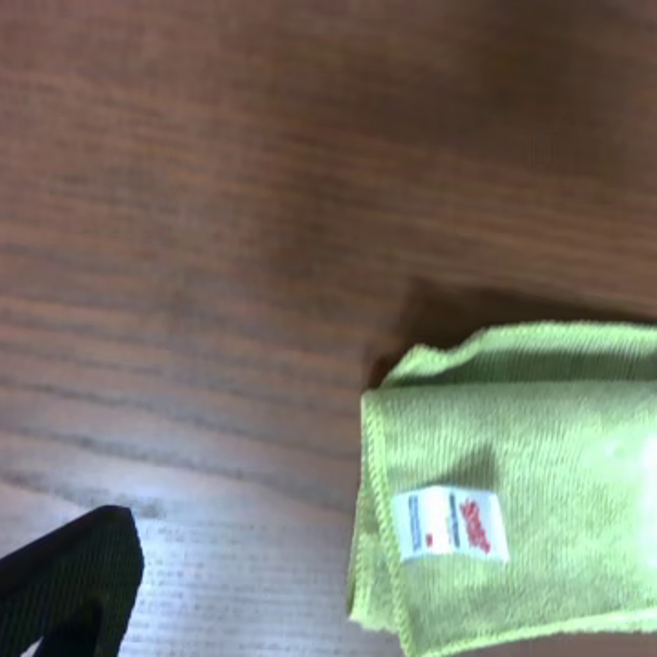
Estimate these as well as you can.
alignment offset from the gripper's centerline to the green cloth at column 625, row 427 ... 8 cm to the right, then 5 cm down
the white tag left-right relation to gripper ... Right
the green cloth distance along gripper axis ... 10 cm
